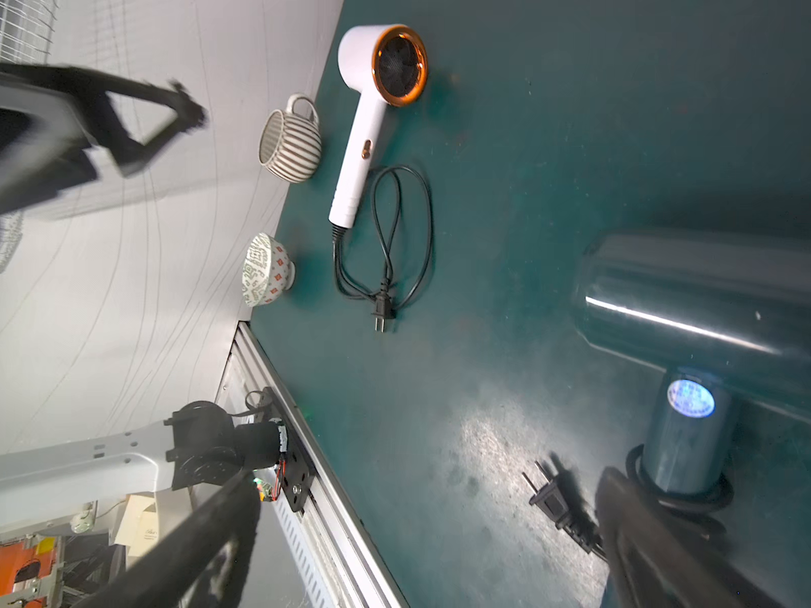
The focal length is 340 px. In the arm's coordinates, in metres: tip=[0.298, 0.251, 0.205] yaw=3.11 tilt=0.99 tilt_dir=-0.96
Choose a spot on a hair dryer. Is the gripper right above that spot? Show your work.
Hair dryer: at (382, 62)
Where the gripper would land: (618, 436)
Error right in the picture ≈ -0.185 m
Error up in the picture ≈ 0.378 m
Picture right, in the arm's axes = (cos(yaw), sin(yaw)) = (cos(3.11), sin(3.11)) = (-1.000, 0.032)
Picture up, in the arm's axes = (-sin(yaw), cos(yaw)) = (-0.032, -1.000)
Move = error right × picture right + error up × picture up = -0.185 × (-1.000, 0.032) + 0.378 × (-0.032, -1.000) = (0.173, -0.384) m
Target = tip + move = (0.298, 0.251) + (0.173, -0.384) = (0.471, -0.133) m
Length of the move = √(0.173² + (-0.384)²) = 0.421 m
Lined up (within 0.02 m)? 0.421 ≥ 0.02, so no
